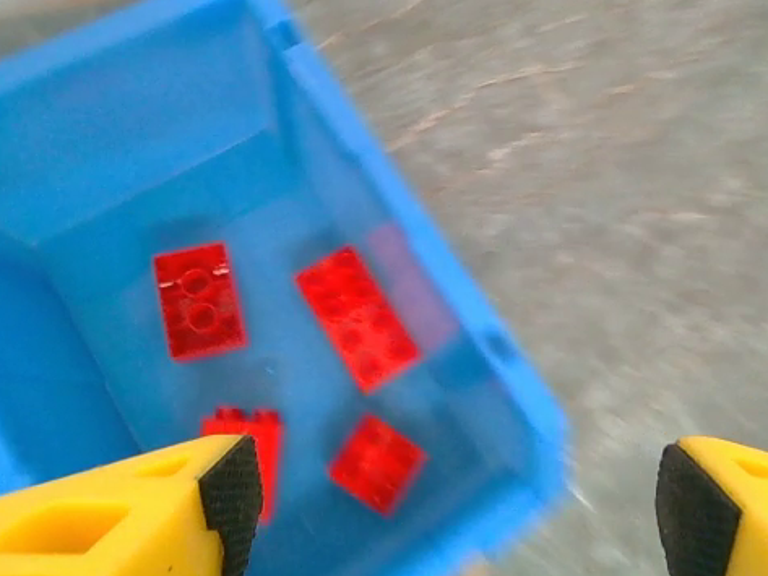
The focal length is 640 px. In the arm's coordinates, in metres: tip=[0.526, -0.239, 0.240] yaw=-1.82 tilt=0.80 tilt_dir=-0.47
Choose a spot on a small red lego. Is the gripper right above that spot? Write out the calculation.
Small red lego: at (379, 463)
Spot straight below the gripper: (368, 450)
Error right in the image ≈ 0.004 m
Error up in the image ≈ -0.005 m
Image right, in the arm's axes = (cos(yaw), sin(yaw)) = (cos(-1.82), sin(-1.82)) = (-0.247, -0.969)
Image up, in the arm's axes = (-sin(yaw), cos(yaw)) = (0.969, -0.247)
Move = error right × image right + error up × image up = 0.004 × (-0.247, -0.969) + (-0.005) × (0.969, -0.247) = (-0.006, -0.003) m
New position = tip + move = (0.526, -0.239) + (-0.006, -0.003) = (0.520, -0.242) m
Length of the move = √((-0.006)² + (-0.003)²) = 0.007 m
Lined up (within 0.02 m)? 0.007 < 0.02, so yes
